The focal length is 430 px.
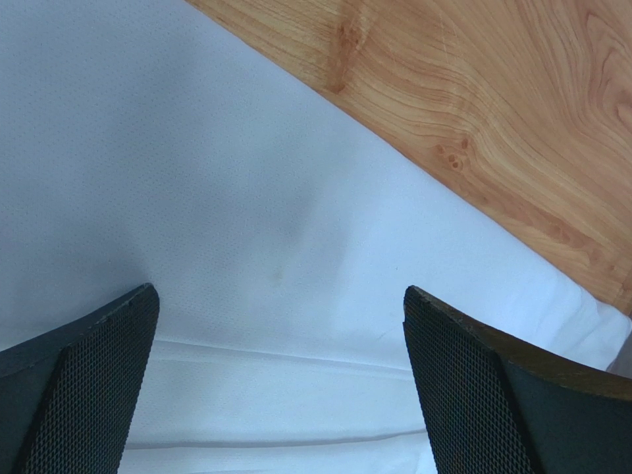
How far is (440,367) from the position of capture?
11.6 centimetres

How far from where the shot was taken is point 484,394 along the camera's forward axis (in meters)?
0.092

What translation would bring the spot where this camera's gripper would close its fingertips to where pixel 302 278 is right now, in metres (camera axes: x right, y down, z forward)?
(0.007, -0.002, 0.041)

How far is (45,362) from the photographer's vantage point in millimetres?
77

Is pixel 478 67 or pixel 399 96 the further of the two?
pixel 478 67

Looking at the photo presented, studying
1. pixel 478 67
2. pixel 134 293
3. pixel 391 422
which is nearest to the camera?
pixel 134 293

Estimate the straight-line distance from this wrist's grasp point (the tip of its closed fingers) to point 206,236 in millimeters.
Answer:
35

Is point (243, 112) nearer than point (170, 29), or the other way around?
point (170, 29)

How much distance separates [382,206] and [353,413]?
12.4 centimetres

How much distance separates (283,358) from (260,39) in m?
0.136

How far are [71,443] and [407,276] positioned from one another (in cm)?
18.1

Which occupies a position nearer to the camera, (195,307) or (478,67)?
(195,307)

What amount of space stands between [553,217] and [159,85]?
0.280m

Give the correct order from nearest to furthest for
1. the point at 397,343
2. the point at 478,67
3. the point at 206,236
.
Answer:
the point at 206,236, the point at 478,67, the point at 397,343

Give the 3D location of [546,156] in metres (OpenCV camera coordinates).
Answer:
(0.142, -0.050, 0.276)

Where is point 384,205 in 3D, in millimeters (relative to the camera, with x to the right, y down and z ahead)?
(31, -15, 204)

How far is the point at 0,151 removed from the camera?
109 mm

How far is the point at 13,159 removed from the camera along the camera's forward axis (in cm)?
11.1

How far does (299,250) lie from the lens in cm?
18.3

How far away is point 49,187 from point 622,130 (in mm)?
366

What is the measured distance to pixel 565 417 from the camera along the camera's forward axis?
0.067 m

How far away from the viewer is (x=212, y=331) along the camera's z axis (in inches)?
6.70

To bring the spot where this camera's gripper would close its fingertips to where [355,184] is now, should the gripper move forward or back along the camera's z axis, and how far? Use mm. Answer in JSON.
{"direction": "forward", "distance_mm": 41}

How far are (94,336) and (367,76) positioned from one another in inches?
5.43

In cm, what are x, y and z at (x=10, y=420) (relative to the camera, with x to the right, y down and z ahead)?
(-5.0, 3.0, 6.5)

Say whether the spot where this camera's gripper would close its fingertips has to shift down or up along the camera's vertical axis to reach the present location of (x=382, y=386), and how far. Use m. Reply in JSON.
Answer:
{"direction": "down", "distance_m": 0.068}

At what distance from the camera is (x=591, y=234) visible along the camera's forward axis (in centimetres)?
35.4
